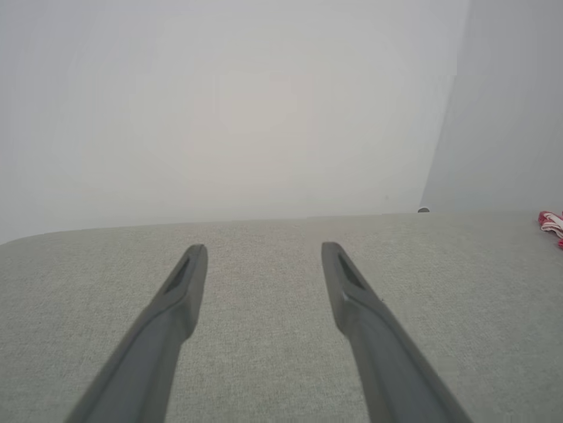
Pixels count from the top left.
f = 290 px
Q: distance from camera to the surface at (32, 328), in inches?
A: 10.4 inches.
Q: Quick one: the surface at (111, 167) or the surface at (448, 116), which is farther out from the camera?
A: The surface at (448, 116).
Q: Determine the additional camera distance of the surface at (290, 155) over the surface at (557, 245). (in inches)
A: 11.2 inches.
